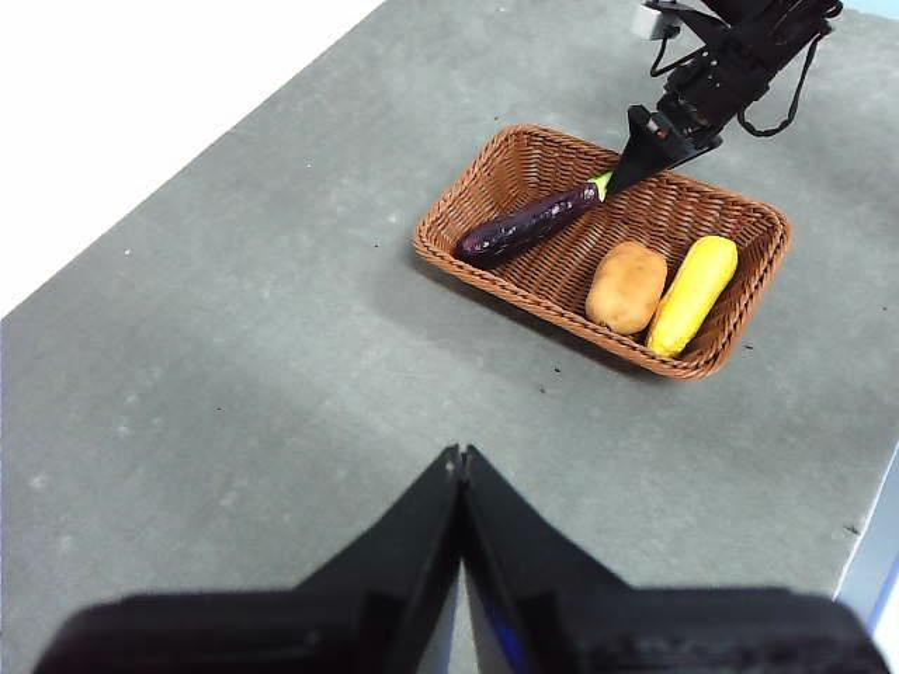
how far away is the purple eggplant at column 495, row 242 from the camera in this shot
23.5 in, roughly.
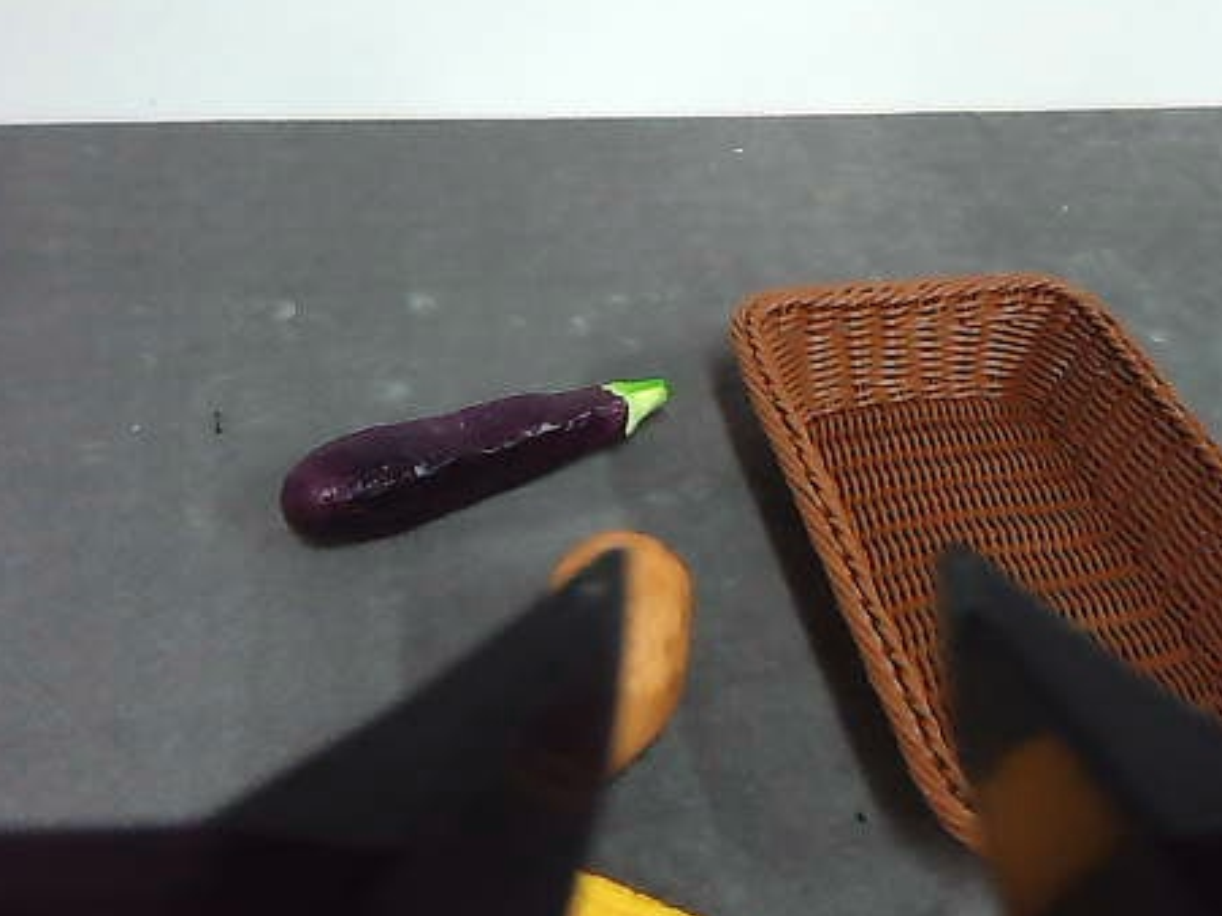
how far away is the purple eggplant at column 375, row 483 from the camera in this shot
19.1 in, roughly.
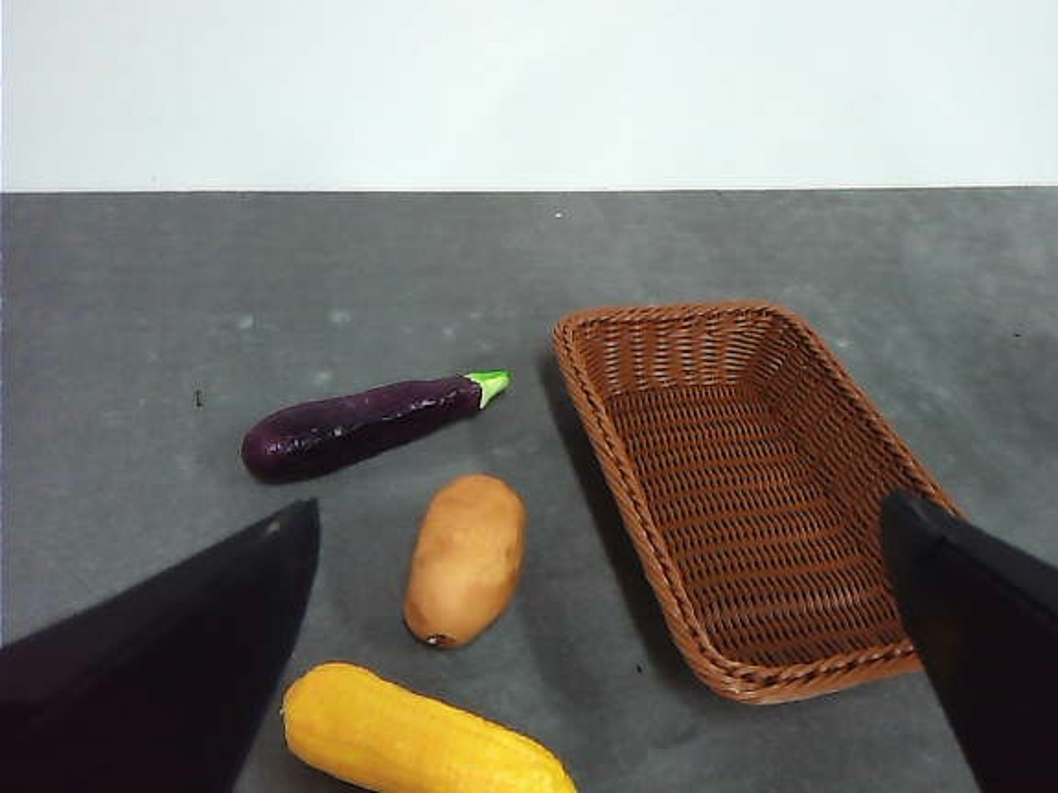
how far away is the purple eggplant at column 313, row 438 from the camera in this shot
19.1 in, roughly.
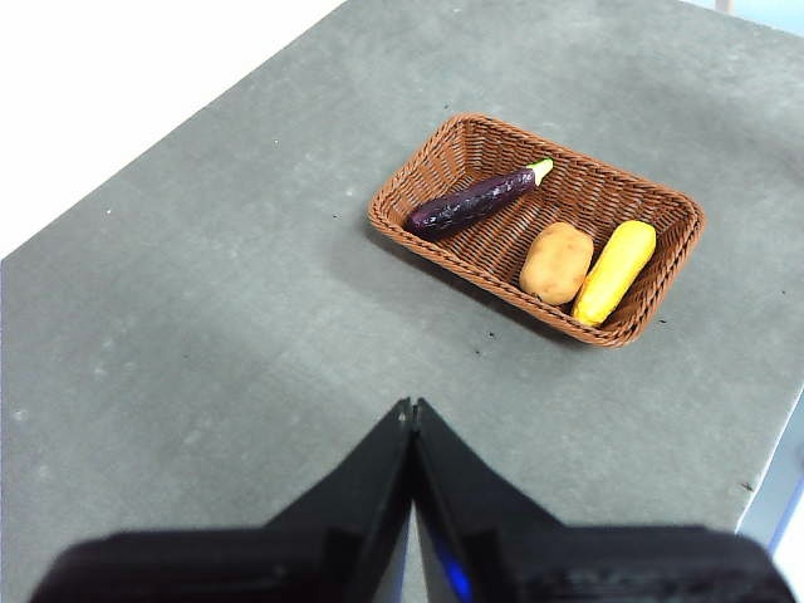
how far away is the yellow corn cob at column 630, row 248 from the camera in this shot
21.4 in, roughly.
